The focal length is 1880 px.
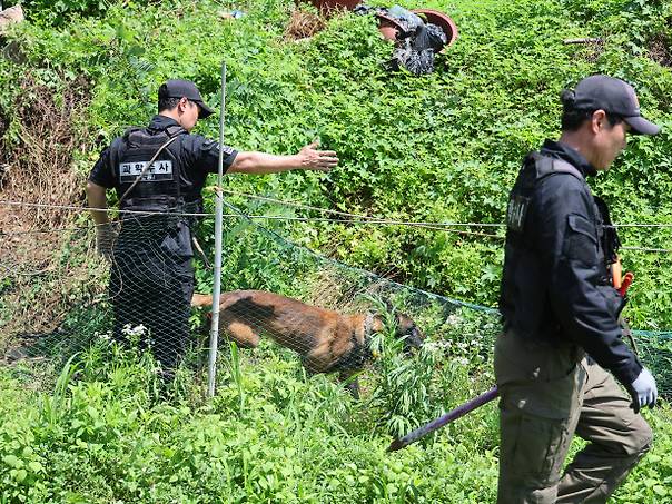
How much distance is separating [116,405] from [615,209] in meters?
7.38

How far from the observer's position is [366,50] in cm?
1940

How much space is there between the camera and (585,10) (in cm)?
2083

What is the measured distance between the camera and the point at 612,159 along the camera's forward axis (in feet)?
24.1

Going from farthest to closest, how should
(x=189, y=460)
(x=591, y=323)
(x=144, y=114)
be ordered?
(x=144, y=114)
(x=189, y=460)
(x=591, y=323)

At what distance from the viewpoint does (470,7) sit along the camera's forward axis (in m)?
22.1

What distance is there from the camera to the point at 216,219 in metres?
10.8

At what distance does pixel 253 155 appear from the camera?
11.1 m

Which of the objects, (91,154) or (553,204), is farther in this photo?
(91,154)

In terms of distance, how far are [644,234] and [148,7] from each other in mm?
7160

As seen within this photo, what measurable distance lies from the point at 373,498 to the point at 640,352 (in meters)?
3.25

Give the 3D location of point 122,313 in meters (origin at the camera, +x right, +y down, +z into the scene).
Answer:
(-1.30, 0.37, 11.44)

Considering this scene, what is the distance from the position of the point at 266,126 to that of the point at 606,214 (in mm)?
8478

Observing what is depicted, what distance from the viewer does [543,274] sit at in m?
6.97

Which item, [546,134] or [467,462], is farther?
[546,134]

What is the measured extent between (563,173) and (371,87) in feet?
37.7

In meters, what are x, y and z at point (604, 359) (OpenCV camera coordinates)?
(0.98, 0.39, 6.86)

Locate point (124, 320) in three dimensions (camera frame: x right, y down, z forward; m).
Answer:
(-1.29, 0.42, 11.46)

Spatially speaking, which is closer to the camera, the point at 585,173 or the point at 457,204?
the point at 585,173

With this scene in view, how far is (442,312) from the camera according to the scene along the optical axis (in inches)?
455

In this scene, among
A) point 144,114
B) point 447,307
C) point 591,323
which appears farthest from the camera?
point 144,114

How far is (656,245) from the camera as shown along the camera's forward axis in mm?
14969

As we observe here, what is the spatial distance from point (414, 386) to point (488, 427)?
470mm
